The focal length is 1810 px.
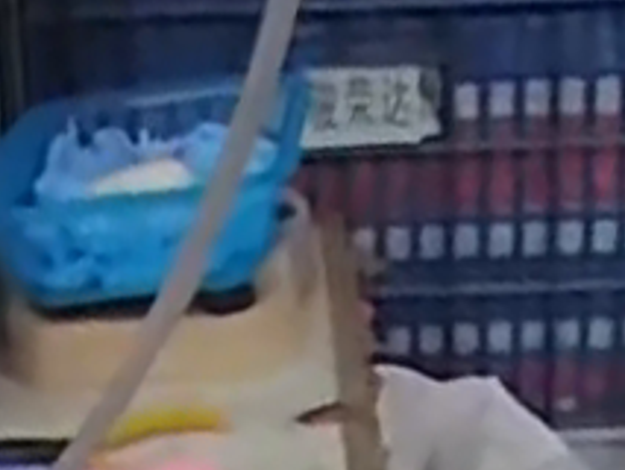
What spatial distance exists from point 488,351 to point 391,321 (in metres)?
0.084

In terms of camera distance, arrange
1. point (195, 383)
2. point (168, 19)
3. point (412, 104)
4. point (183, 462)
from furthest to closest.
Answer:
point (412, 104), point (168, 19), point (195, 383), point (183, 462)

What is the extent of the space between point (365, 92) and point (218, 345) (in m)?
0.458

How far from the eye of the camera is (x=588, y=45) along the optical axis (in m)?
1.359

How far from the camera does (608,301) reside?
145.7 cm

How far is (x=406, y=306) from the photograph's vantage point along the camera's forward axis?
1.458 metres

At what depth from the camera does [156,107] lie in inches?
45.40

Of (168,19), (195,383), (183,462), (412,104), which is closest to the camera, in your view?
(183,462)

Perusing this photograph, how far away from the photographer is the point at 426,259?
1.454 meters

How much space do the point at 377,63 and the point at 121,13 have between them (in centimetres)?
23.2

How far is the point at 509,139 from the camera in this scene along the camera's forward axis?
1.387m

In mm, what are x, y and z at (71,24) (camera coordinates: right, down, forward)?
(-167, -146, 1244)

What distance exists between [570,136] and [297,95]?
36.3cm

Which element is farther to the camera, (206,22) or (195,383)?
(206,22)

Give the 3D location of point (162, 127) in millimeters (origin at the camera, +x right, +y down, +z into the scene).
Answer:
(-96, -69, 1153)

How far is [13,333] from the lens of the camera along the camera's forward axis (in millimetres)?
1007

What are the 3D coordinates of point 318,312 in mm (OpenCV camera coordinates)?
(3, 43, 1015)

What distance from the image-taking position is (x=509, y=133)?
1.381 metres

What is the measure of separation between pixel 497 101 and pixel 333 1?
0.538ft

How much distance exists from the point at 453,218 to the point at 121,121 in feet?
1.317

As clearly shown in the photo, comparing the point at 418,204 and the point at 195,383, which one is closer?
the point at 195,383

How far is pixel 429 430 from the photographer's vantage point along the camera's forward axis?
4.220 feet
